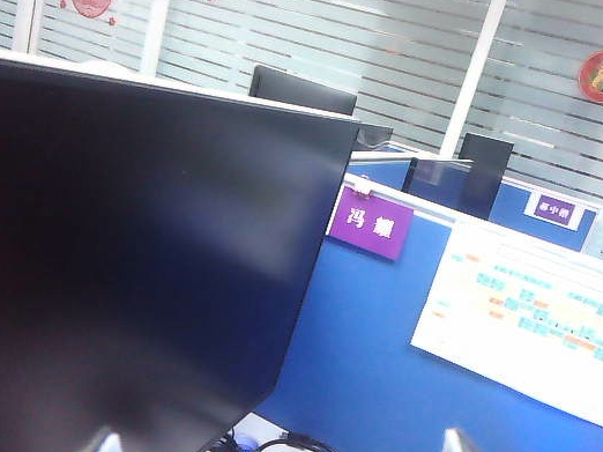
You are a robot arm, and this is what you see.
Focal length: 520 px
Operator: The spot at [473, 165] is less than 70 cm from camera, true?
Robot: no
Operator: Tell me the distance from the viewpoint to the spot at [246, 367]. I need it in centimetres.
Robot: It's about 54.4 cm away.
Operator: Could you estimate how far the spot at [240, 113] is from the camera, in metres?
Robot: It's about 0.360 m away.
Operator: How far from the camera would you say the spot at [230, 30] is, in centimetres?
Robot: Around 234.2 cm.
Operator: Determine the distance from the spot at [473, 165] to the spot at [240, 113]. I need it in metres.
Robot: The distance is about 1.325 m.
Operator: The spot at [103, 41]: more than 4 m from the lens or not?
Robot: no
